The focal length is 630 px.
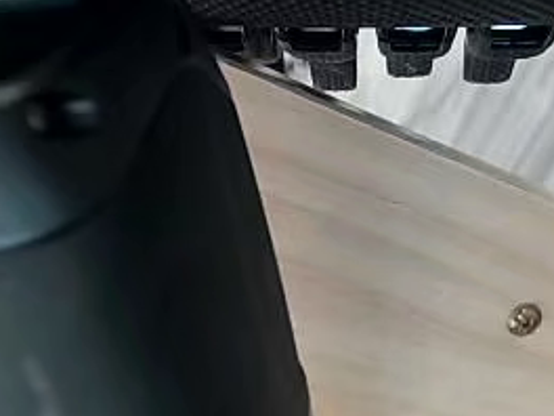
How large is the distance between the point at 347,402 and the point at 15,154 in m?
0.139

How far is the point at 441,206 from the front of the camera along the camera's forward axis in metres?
0.153

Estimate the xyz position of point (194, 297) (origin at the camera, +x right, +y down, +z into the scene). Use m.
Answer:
(-0.007, 0.008, 0.060)

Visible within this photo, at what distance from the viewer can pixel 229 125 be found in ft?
0.230

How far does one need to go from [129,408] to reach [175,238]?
0.050 ft

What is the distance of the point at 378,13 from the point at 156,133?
29 millimetres

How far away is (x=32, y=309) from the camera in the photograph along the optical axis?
54 millimetres

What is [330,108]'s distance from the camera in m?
0.142

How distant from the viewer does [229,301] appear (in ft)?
0.209

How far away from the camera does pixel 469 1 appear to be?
2.61 inches

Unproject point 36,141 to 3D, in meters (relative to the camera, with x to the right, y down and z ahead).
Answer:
(-0.017, -0.005, 0.050)

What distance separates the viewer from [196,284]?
60 mm

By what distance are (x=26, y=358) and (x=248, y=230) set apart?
2.5cm

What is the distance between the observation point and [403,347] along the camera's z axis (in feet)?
0.549

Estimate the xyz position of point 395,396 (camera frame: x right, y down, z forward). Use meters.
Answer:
(0.033, 0.052, 0.172)

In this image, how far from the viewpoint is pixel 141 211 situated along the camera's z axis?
0.182ft
